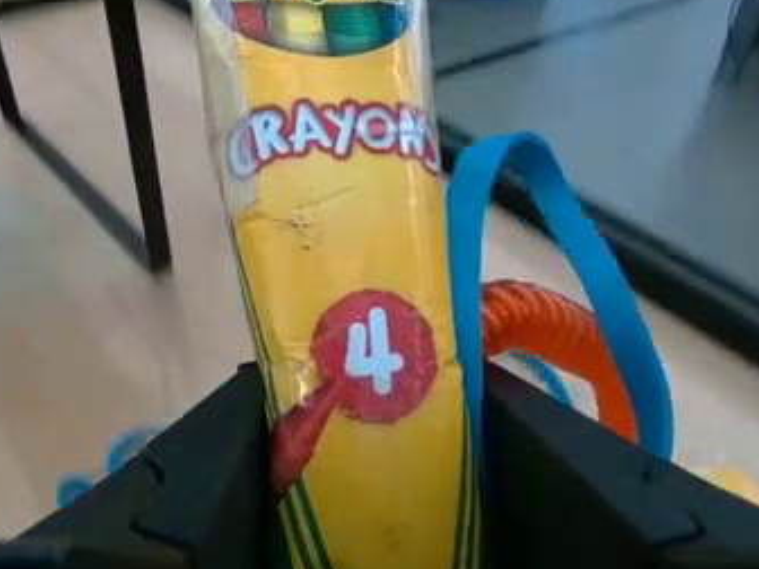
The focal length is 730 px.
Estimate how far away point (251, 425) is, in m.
0.083
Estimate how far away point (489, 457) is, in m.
0.091
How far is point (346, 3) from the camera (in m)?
0.095
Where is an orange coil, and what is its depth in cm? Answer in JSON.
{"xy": [541, 324], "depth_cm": 12.0}
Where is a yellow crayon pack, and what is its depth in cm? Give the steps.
Location: (308, 12)
Opposite edges: (245, 296), (445, 276)
Size in pixels = √((445 − 245)² + (296 − 276)²) = 201 px
Physical size ≈ 2.5 cm
Depth = focal length × physical size / size in pixels = 730 × 2.5 / 201 = 9.1 cm
